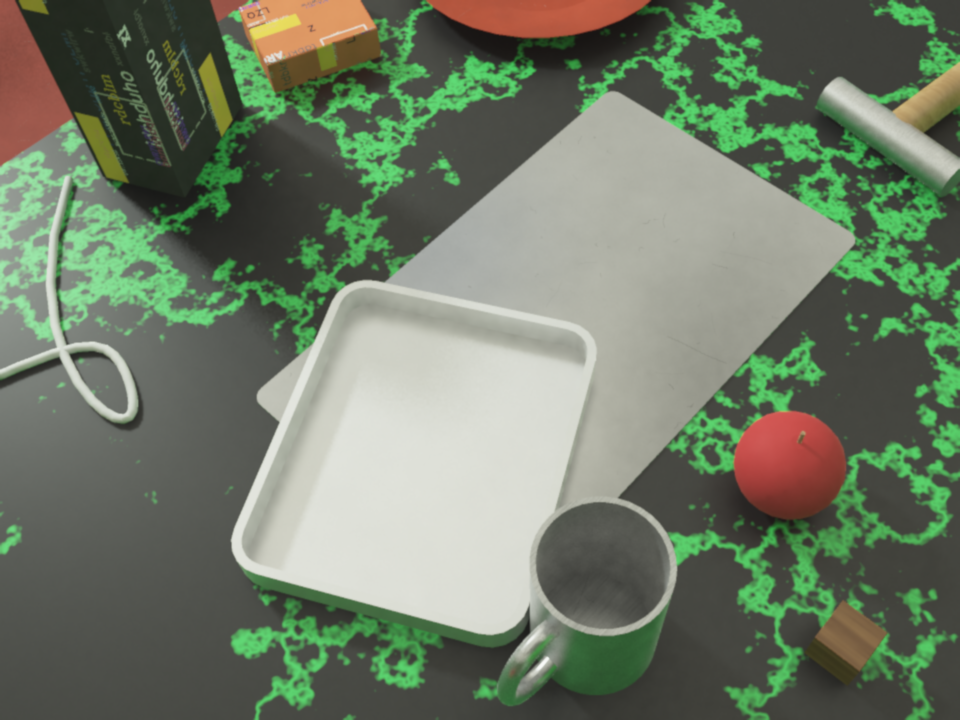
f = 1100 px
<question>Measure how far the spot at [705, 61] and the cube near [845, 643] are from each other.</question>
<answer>About 45.9 centimetres</answer>
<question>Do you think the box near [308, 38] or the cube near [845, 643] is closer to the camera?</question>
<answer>The cube</answer>
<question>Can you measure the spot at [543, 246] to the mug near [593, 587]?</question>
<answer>About 24.4 centimetres</answer>
